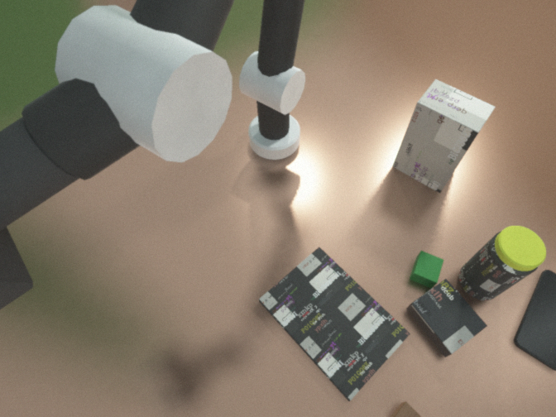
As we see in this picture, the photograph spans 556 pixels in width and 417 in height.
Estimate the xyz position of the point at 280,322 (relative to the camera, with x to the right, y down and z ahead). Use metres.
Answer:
(0.005, 0.167, 0.573)

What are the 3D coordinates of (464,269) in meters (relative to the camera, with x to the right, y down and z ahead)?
(0.288, 0.094, 0.591)

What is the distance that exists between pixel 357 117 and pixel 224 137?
27.1cm

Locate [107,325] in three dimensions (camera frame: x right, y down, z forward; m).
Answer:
(-0.251, 0.173, 0.588)

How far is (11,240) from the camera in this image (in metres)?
0.28

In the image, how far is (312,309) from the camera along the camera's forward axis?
22.87 inches

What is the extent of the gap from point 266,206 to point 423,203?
10.91 inches

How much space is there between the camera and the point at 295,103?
654mm

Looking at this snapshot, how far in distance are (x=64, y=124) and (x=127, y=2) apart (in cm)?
91.9

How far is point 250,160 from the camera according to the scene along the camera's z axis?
2.419 feet

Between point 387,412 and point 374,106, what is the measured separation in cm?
56.6

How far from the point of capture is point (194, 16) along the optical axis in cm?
25.1

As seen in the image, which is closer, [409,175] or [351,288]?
[351,288]

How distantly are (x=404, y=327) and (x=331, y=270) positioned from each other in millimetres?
136

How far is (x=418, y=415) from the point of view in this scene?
19.49 inches

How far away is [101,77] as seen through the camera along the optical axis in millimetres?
231

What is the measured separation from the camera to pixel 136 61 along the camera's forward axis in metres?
0.22

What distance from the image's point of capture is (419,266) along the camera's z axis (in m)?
0.60

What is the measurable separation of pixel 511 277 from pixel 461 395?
17.7 cm
